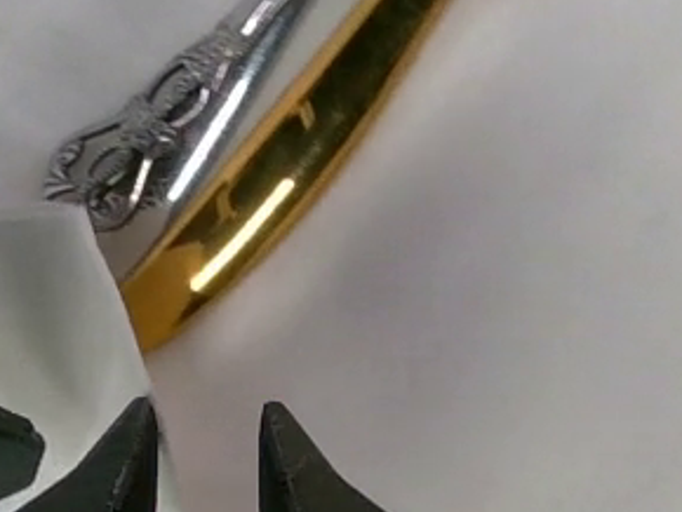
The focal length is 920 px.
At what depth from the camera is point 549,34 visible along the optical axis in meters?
0.171

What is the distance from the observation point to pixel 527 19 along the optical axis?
171 millimetres

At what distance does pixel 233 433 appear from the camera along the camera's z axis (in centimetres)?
17.2

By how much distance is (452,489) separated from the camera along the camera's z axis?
0.167 metres

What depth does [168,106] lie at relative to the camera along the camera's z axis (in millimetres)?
176

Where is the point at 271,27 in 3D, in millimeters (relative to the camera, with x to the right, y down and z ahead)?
(-13, -43, 175)

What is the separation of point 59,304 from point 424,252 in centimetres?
6.8

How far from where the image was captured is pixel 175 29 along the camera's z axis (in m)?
0.178

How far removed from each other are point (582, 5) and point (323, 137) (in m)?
0.050

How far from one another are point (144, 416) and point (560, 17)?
0.101 m

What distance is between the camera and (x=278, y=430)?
0.428 ft

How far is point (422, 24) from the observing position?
171mm

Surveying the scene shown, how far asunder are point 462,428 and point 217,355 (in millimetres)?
47

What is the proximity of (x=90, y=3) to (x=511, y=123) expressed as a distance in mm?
84

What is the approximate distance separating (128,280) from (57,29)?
0.053m

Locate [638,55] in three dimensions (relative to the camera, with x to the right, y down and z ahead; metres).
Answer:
(0.051, -0.034, 0.169)

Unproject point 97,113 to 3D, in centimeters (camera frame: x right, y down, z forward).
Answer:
(-4.8, -2.8, 17.9)

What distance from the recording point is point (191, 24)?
0.178 m
